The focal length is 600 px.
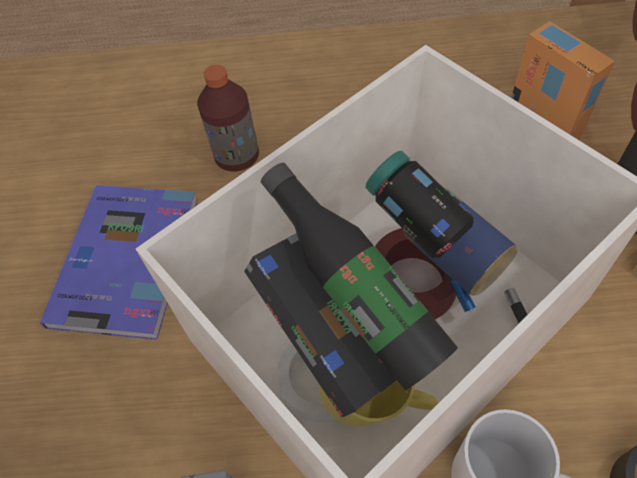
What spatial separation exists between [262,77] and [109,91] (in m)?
0.257

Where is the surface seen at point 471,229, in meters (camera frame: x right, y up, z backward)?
(0.166, 0.011, -0.652)

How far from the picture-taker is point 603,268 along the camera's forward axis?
0.635 m

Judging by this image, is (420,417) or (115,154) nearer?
(420,417)

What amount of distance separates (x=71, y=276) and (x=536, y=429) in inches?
23.32

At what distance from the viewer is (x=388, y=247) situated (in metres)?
0.752

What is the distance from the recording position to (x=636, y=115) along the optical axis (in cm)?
68.4

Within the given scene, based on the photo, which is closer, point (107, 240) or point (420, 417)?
point (420, 417)

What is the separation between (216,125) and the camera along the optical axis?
818 mm

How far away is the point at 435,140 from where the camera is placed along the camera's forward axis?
78.7 centimetres

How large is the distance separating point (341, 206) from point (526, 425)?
13.68 inches

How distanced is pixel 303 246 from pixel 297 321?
0.068 m

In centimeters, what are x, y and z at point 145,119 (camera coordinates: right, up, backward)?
(-27.8, 19.1, -96.9)

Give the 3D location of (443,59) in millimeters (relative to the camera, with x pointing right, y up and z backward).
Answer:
(142, 204, -685)

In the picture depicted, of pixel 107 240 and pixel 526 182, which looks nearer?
pixel 526 182

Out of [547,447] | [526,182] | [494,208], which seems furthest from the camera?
[494,208]

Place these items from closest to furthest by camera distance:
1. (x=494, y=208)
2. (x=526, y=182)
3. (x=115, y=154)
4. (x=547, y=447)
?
1. (x=547, y=447)
2. (x=526, y=182)
3. (x=494, y=208)
4. (x=115, y=154)

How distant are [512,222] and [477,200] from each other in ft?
0.184

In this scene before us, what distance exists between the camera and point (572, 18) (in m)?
1.038

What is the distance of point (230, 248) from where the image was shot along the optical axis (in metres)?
0.671

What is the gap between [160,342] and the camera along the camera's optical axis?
757 mm

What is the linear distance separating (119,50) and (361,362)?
78.5 centimetres

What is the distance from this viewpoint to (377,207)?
0.845 metres
